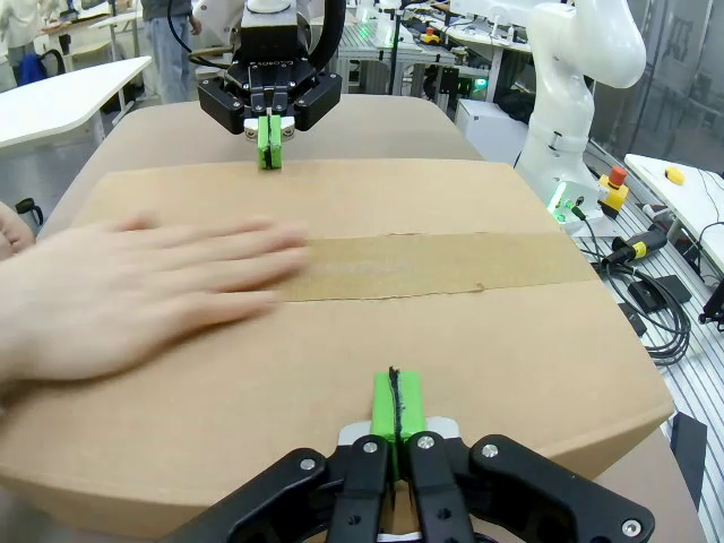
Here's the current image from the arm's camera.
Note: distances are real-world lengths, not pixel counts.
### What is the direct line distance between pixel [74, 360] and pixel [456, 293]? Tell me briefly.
Roughly 7.5 inches.

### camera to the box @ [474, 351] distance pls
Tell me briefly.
7.3 inches from the camera.

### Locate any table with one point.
[692, 364]

